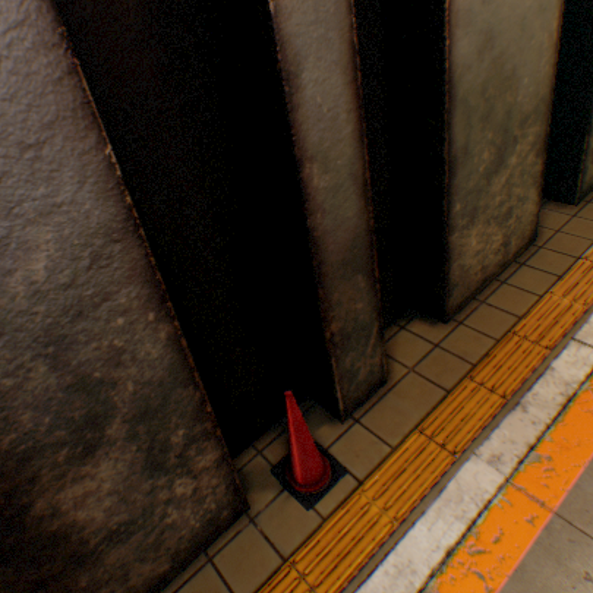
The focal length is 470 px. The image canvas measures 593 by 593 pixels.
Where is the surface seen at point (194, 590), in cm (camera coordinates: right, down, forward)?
(-65, 175, 305)

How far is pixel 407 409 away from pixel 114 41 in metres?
3.19

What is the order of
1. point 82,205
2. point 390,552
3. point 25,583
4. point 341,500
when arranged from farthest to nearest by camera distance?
1. point 341,500
2. point 390,552
3. point 25,583
4. point 82,205

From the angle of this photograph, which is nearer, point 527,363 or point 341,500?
point 341,500

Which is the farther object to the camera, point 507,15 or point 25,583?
point 507,15

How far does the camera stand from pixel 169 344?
232 cm

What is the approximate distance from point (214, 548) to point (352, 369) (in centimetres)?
148

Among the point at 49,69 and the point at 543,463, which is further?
the point at 543,463

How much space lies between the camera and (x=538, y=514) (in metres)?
3.20

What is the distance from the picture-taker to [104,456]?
2.32m

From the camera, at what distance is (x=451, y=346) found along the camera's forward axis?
4.23 metres

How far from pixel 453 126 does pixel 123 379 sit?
271 centimetres

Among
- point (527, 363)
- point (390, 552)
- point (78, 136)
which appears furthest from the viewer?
point (527, 363)

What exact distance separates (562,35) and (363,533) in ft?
15.3

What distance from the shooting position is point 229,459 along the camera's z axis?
302 centimetres

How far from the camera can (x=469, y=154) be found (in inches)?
142

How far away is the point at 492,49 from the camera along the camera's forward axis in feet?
10.7

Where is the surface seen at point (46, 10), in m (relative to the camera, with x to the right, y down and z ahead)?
(-0.83, -0.95, 1.35)

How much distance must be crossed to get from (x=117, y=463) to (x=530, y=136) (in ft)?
13.3

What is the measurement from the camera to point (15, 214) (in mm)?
1559

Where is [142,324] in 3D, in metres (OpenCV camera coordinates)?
(-0.73, 0.12, 2.16)

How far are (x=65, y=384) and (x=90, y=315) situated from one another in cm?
33

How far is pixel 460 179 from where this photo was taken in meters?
3.65
